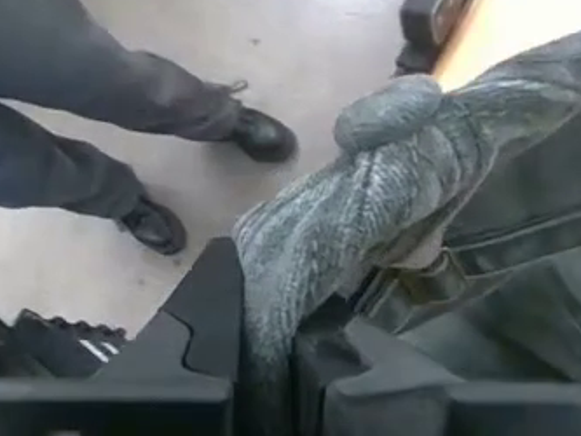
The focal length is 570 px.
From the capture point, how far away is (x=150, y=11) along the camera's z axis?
1.980m

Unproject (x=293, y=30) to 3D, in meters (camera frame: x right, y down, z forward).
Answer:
(0.008, -0.584, 1.763)

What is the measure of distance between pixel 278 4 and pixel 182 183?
0.667 metres

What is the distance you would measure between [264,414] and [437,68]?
47.3 centimetres

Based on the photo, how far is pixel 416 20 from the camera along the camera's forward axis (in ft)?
1.546

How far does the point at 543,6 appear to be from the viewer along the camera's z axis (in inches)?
19.58

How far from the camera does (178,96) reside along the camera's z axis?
1.195 metres

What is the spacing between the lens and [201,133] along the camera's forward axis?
1.377m

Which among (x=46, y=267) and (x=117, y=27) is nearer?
(x=46, y=267)

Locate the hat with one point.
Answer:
[541,215]

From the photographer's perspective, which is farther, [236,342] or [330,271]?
[330,271]

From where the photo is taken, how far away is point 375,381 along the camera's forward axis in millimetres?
62

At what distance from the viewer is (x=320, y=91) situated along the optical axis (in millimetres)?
1669

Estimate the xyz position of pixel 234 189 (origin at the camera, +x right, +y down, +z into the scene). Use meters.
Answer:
(-0.164, -0.083, 1.627)

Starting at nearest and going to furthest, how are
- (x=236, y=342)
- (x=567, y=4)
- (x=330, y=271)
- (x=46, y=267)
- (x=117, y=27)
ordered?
(x=236, y=342)
(x=330, y=271)
(x=567, y=4)
(x=46, y=267)
(x=117, y=27)

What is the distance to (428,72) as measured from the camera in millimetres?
509

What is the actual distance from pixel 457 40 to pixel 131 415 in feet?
1.726

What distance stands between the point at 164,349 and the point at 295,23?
1.813 metres
